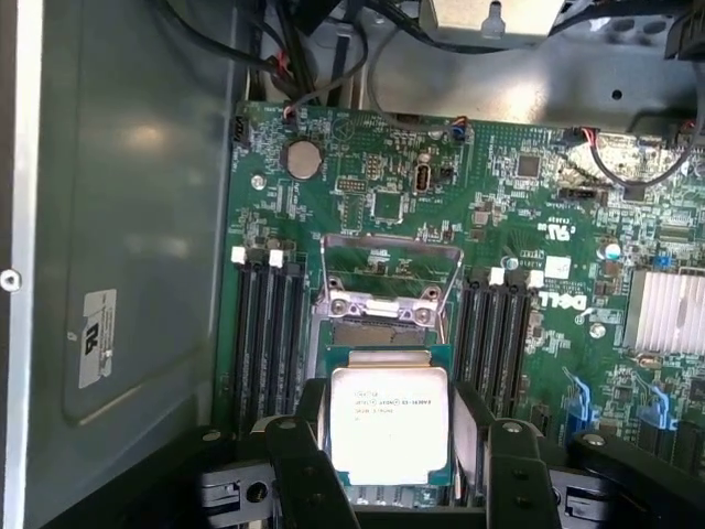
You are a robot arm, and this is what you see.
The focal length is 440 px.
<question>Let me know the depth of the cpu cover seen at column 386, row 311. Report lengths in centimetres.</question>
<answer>23.0 centimetres.</answer>
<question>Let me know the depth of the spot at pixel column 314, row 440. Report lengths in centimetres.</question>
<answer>9.9 centimetres.</answer>
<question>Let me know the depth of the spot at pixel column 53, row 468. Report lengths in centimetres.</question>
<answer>12.5 centimetres.</answer>
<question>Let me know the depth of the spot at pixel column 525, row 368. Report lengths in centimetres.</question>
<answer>24.1 centimetres.</answer>
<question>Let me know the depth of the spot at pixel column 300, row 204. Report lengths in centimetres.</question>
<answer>24.1 centimetres.</answer>
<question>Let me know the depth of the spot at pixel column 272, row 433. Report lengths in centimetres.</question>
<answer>10.2 centimetres.</answer>
